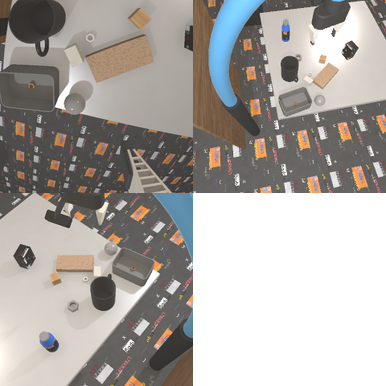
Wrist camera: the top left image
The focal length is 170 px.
Query: Relative to the gripper's current aim, how far over and up or down is the nut at pixel (90,40)? Report lengths in cm.
Result: 2.6 cm to the right / 3.0 cm up
Query: If the gripper were to line up with the bin, would it shift left or right?
Result: left
Query: If the hand keeps moving straight where it points, how far until the fingertips are level with the bin? Report lengths in cm.
Result: ~32.5 cm
Query: How far ahead of the fingertips is the nut at pixel (90,40), measured along the gripper's pointing direction? Report lengths in cm.
Result: ~31.1 cm
Query: The mug: left or right of the hand?
Result: left
